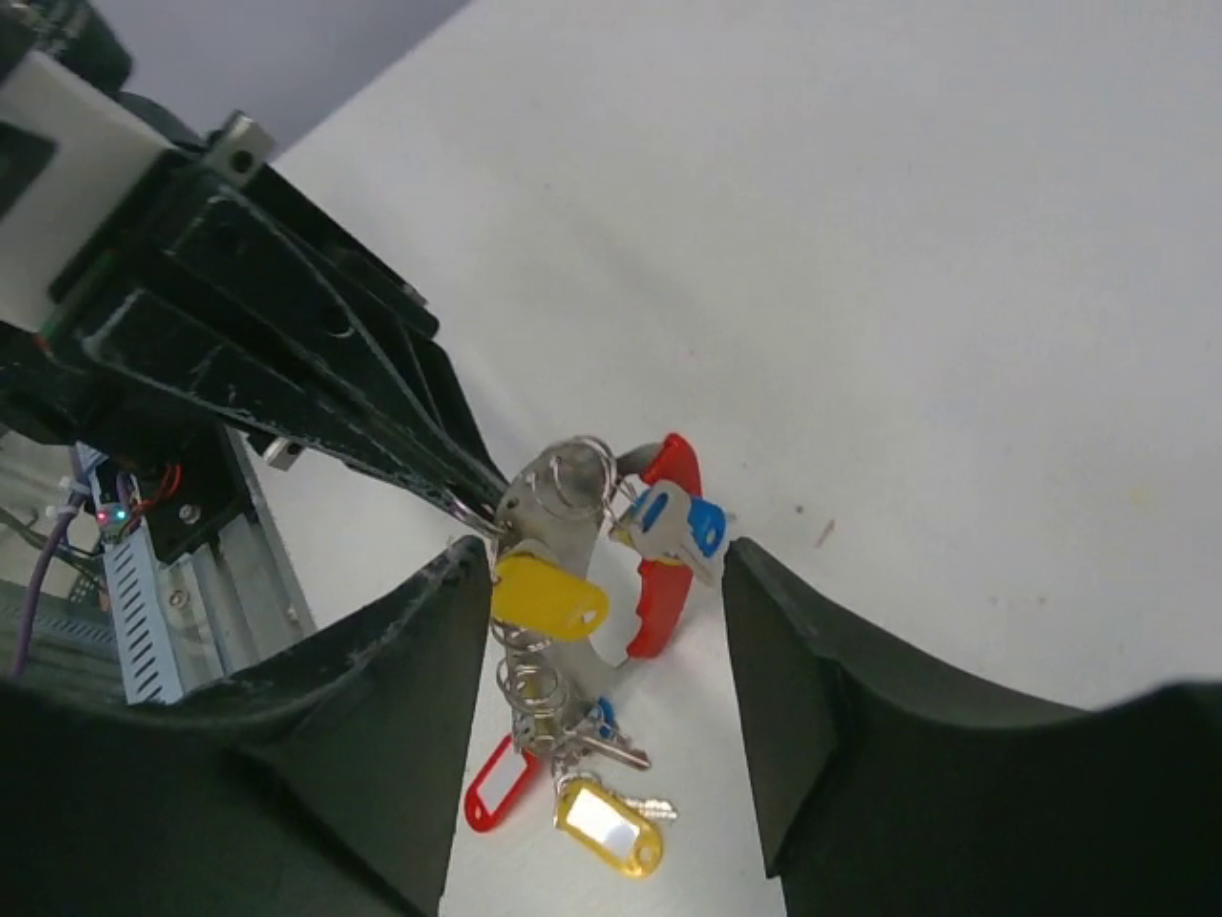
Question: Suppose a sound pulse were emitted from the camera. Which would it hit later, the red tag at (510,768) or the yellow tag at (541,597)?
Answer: the red tag

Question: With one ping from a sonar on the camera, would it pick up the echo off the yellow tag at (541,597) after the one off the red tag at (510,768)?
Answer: no

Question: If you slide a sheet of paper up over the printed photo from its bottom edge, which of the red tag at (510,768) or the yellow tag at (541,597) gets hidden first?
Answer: the red tag

